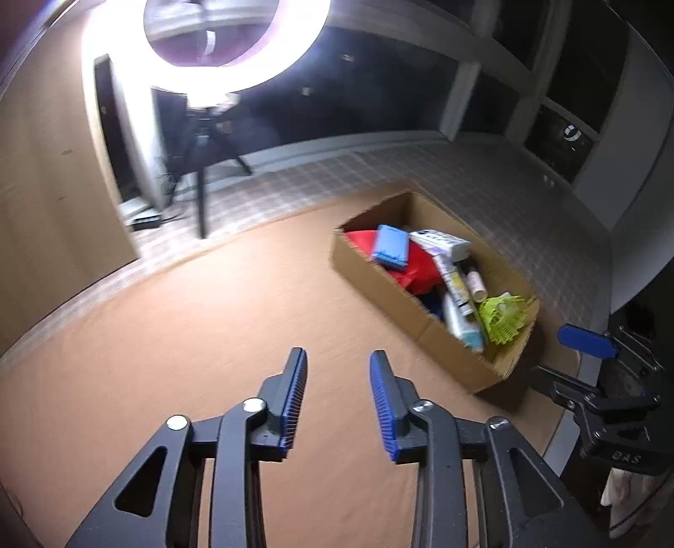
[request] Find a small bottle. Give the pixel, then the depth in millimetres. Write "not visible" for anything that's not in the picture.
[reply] (475, 283), 299 mm
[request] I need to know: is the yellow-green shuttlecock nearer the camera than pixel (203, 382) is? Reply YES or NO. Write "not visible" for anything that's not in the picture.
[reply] NO.
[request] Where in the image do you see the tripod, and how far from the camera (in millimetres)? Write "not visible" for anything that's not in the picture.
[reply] (202, 169), 313 mm
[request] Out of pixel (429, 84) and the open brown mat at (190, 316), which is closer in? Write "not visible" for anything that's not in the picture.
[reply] The open brown mat at (190, 316).
